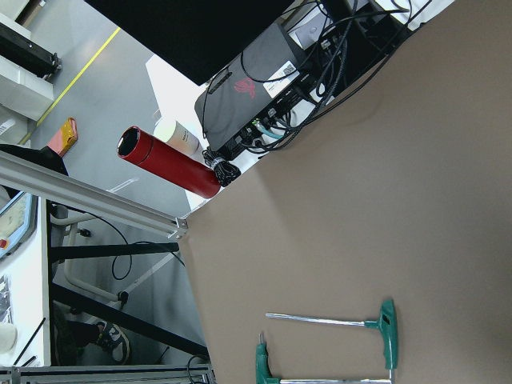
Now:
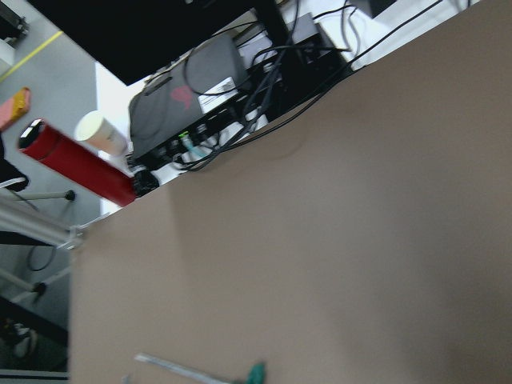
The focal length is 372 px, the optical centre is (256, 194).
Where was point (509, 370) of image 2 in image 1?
out of view
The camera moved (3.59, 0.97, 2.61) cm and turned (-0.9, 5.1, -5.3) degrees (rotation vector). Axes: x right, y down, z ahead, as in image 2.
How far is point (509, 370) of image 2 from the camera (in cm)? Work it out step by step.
Match in image 1: out of view, so can't triangulate
Estimated depth ≈ 34.6 cm
